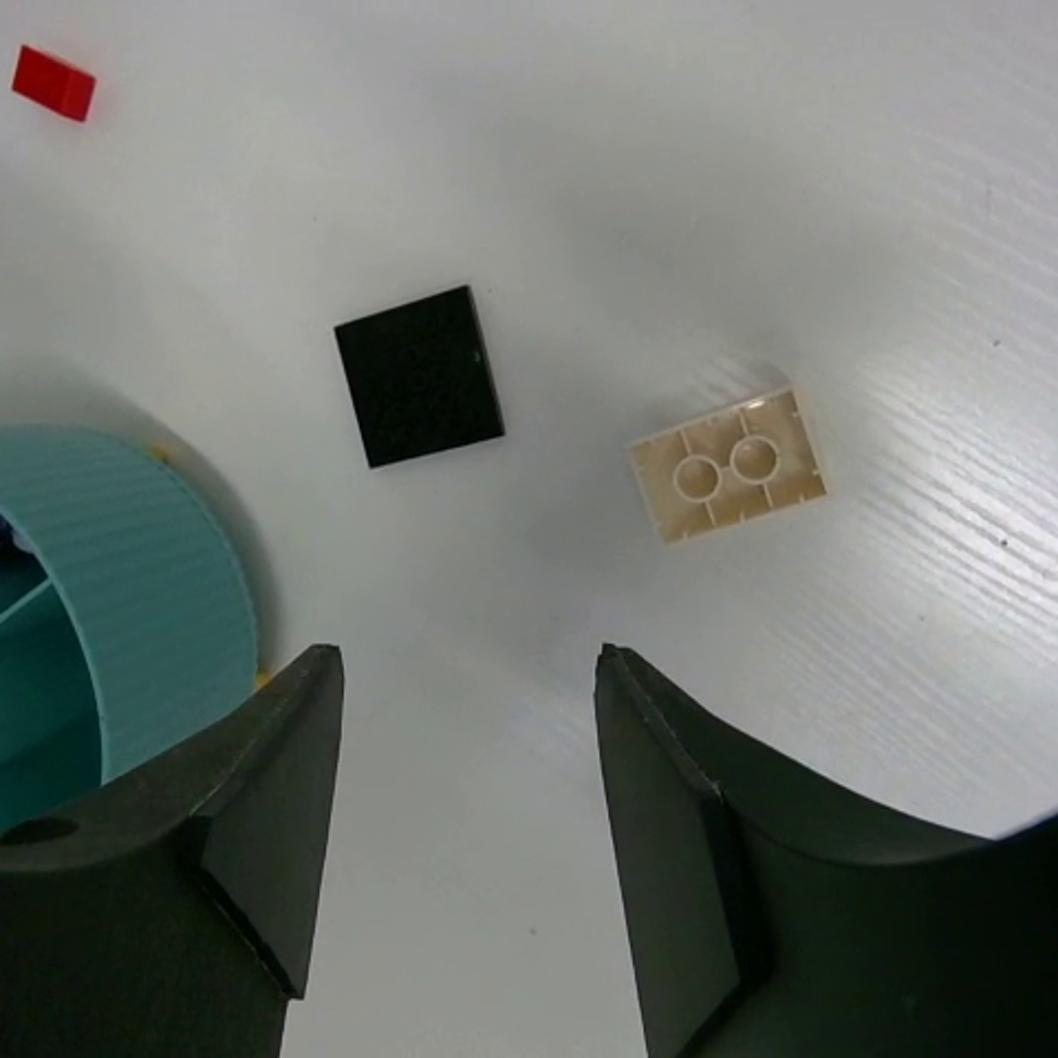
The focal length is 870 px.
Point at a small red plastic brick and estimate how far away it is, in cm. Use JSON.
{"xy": [49, 82], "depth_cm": 29.2}
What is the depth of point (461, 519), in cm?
28.3
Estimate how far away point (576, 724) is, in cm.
28.3
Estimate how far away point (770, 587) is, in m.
0.26
